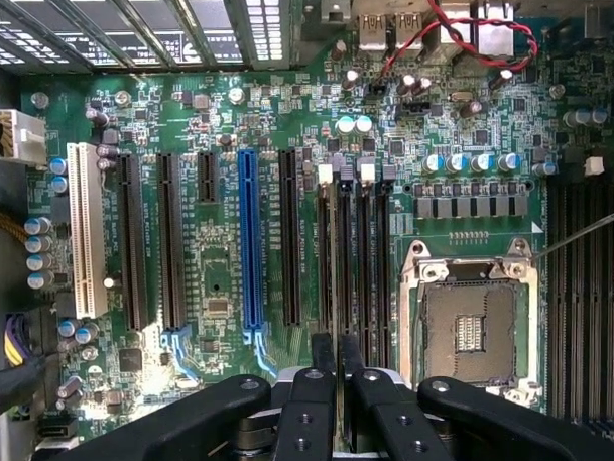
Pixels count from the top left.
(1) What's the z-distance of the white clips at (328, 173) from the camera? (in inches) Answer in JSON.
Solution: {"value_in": 7.6}
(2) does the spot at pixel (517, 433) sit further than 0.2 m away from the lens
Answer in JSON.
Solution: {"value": false}
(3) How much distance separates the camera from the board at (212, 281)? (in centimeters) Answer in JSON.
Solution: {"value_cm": 21.1}
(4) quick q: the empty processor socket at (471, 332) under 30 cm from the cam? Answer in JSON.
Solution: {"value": true}
